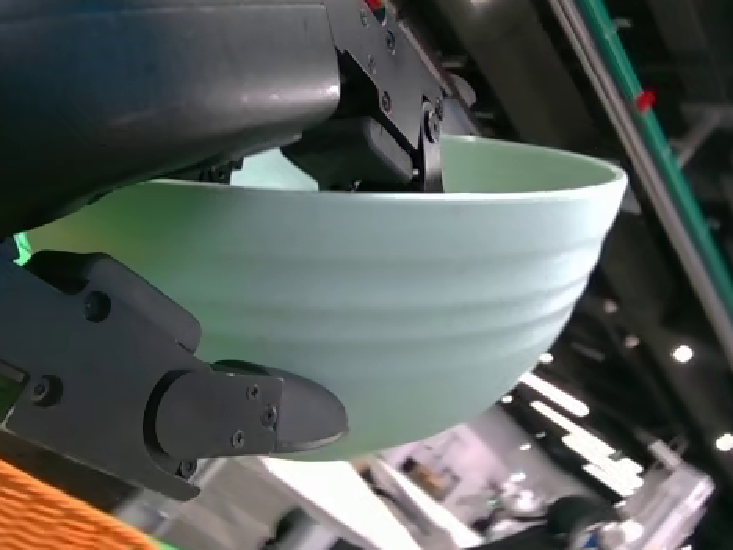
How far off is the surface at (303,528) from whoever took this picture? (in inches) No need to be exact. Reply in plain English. Measured from the camera, the surface at (303,528) is 48 in away.
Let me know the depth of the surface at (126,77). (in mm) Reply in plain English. The estimated depth of the surface at (126,77) from the camera is 72 mm.
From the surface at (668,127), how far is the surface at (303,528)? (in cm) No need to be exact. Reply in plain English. As the crow flies, the surface at (668,127) to the surface at (303,528) is 368 cm.
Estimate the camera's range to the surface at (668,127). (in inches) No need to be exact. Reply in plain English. Along the camera's viewing axis, the surface at (668,127) is 154 in out.
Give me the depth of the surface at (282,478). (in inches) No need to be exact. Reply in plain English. The surface at (282,478) lies at roughly 42 in from the camera.
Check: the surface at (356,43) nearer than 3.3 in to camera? Nope.
